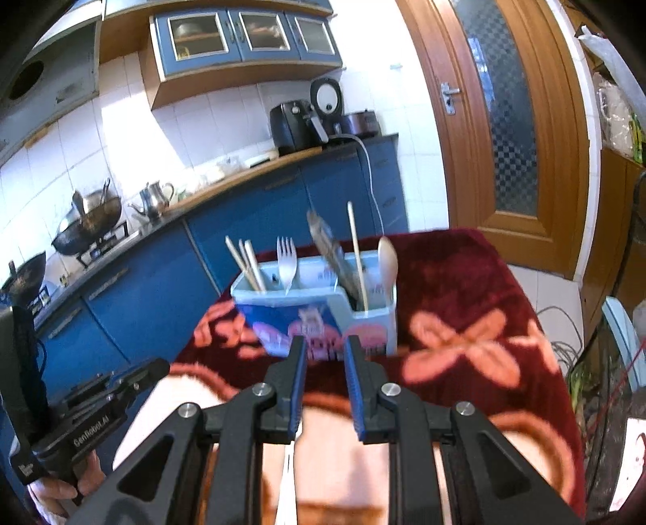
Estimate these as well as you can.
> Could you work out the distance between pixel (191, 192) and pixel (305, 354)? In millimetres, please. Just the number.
1024
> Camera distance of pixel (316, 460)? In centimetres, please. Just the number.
19.6
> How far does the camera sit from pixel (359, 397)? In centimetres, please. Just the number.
7.9
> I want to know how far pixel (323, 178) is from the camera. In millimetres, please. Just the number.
961
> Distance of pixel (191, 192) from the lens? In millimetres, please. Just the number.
880
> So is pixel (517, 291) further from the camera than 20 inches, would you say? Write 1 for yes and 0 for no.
0
